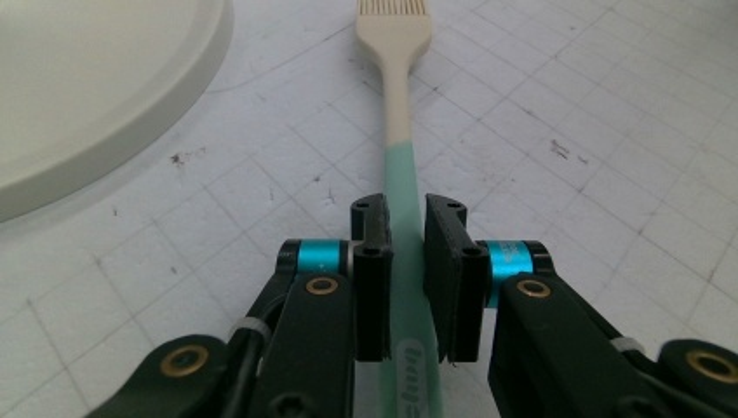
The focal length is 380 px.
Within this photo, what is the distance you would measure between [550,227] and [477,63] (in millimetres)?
84

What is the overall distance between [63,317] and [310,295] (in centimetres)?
9.0

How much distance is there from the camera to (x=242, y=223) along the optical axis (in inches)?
4.94

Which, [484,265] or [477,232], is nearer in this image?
[484,265]

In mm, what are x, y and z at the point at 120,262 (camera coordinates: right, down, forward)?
(-77, 17, 117)

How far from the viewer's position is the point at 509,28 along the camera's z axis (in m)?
0.186

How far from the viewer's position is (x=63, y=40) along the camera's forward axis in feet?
0.496

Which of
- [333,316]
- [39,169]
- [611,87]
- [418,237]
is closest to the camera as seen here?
[333,316]

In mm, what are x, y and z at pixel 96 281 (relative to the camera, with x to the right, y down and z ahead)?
(-83, 23, 114)

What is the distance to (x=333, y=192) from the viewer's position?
133 mm

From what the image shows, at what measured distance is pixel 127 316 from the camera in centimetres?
10.9

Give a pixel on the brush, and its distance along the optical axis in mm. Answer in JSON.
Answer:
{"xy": [397, 96], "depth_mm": 135}

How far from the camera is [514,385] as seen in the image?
0.066 m

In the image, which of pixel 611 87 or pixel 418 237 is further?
pixel 611 87

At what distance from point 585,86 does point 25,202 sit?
22.0cm

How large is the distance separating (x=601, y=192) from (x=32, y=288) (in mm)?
191

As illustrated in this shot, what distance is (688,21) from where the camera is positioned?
0.196 meters

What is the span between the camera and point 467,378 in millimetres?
102
